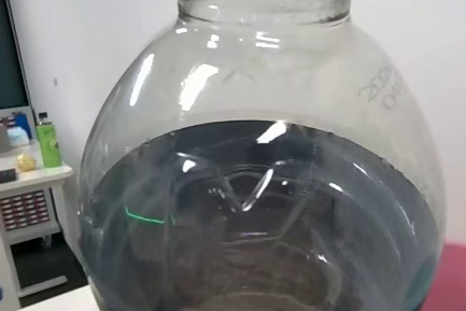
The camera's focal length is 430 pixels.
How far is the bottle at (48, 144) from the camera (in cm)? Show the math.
Physical size ~ 20.8 cm
Opposite edges: (42, 112), (53, 167)
Apparent size = sqrt((53 - 42)**2 + (167 - 112)**2) = 56 px
Distance = focal length * physical size / apparent size = 430 * 20.8 / 56 = 159.7 cm
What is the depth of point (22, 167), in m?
1.546
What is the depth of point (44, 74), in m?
2.336
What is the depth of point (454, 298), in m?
0.420
